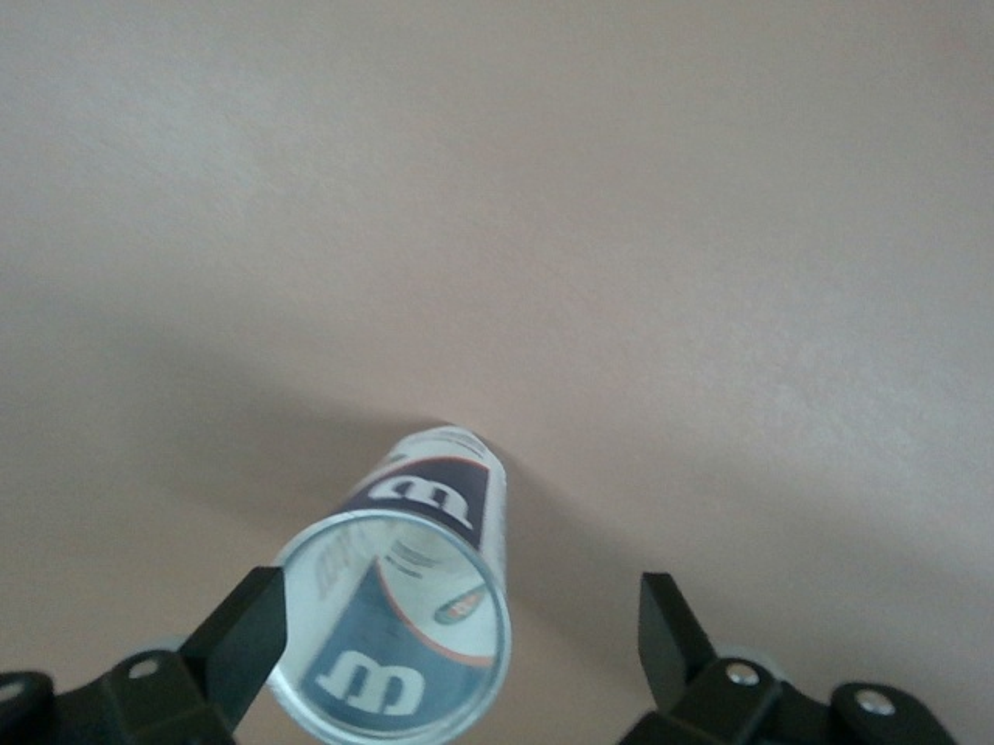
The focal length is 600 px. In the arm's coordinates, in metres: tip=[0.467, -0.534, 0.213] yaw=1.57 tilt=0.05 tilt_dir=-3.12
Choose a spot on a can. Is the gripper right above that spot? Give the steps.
Can: at (438, 502)
Going straight down, the gripper lands at: (469, 572)
Offset right in the image ≈ -0.013 m
Offset up in the image ≈ 0.016 m
Image right, in the arm's axes = (cos(yaw), sin(yaw)) = (cos(1.57), sin(1.57)) = (0.001, 1.000)
Image up, in the arm's axes = (-sin(yaw), cos(yaw)) = (-1.000, 0.001)
Move = offset right × image right + offset up × image up = -0.013 × (0.001, 1.000) + 0.016 × (-1.000, 0.001) = (-0.016, -0.013) m
New position = tip + move = (0.467, -0.534) + (-0.016, -0.013) = (0.451, -0.547) m
Distance to move = √((-0.016)² + (-0.013)²) = 0.021 m
Lined up (within 0.02 m)? 0.021 ≥ 0.02, so no
